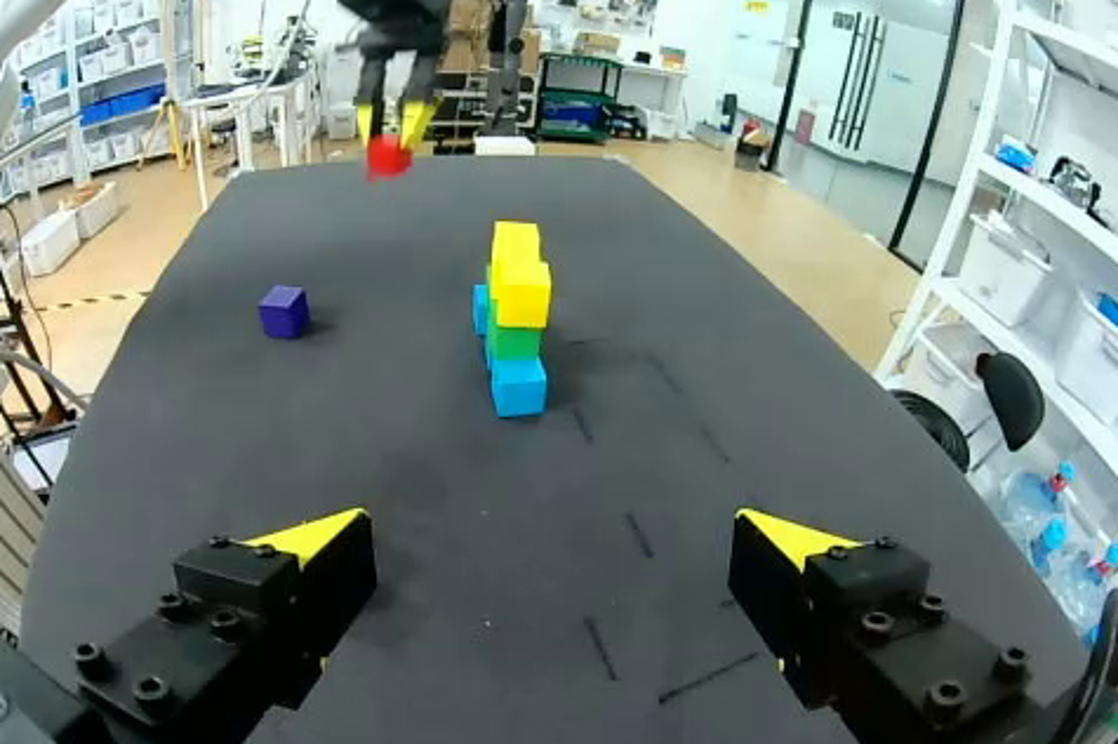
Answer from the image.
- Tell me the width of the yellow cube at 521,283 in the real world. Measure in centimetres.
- 3.7 cm
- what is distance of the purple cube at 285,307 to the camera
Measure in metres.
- About 0.337 m from the camera.
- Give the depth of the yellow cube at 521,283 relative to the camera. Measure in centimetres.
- 28.9 cm.
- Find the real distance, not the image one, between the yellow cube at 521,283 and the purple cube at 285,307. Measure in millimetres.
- Approximately 195 mm.
